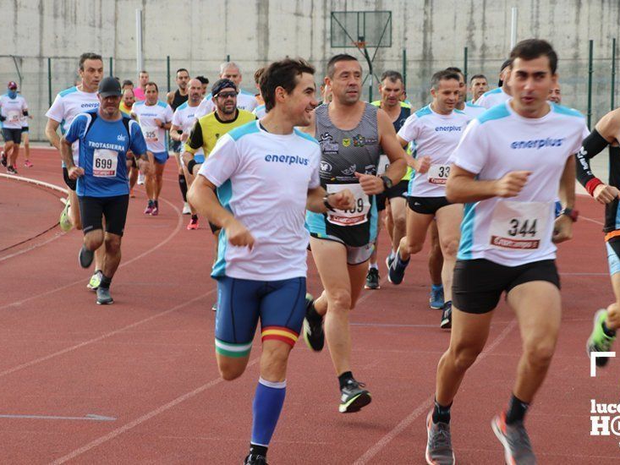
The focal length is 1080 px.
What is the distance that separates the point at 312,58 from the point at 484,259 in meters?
31.8

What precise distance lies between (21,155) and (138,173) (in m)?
13.9

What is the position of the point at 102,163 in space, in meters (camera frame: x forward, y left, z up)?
(10.31, 1.97, 0.65)

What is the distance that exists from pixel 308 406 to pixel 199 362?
142cm

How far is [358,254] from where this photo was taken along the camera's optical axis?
6.86 meters

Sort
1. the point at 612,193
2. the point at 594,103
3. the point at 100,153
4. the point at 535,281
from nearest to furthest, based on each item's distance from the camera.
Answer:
the point at 535,281 < the point at 612,193 < the point at 100,153 < the point at 594,103

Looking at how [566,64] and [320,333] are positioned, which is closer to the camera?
[320,333]

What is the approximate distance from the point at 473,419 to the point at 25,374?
3.11 metres

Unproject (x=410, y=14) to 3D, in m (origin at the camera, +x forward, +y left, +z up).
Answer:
(35.64, -3.31, 7.16)

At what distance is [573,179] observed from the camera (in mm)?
5517

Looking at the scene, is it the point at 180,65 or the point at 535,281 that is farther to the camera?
the point at 180,65

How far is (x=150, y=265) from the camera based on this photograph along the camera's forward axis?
1259 centimetres

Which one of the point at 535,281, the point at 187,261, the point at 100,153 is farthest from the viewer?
the point at 187,261

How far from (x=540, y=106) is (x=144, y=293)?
640cm

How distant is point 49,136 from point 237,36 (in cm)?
2593

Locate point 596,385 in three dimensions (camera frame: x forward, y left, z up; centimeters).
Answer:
(695, -184, -98)

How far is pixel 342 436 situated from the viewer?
5851 mm

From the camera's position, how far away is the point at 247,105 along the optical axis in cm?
1394

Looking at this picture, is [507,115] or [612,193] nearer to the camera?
[507,115]

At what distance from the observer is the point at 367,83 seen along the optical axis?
3515 cm

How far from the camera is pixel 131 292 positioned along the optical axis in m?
10.8

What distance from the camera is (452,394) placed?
5336mm

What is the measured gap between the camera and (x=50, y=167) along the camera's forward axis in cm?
2763
